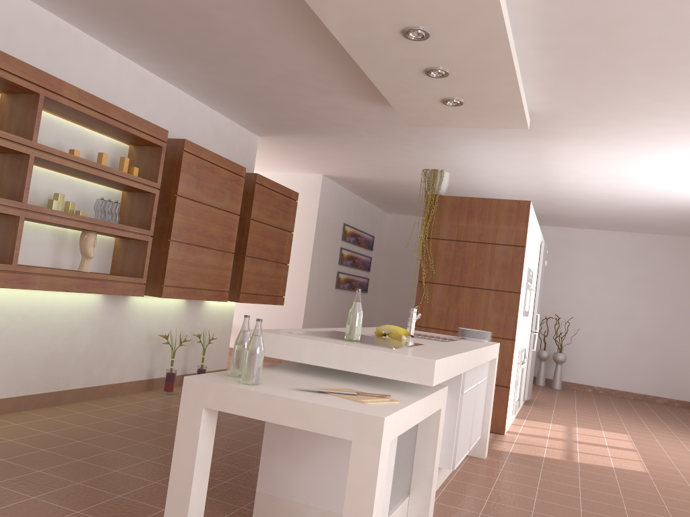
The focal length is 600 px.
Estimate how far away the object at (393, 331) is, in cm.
318.9
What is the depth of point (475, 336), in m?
4.14
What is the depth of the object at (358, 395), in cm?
213.5
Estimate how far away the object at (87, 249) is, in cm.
388.4
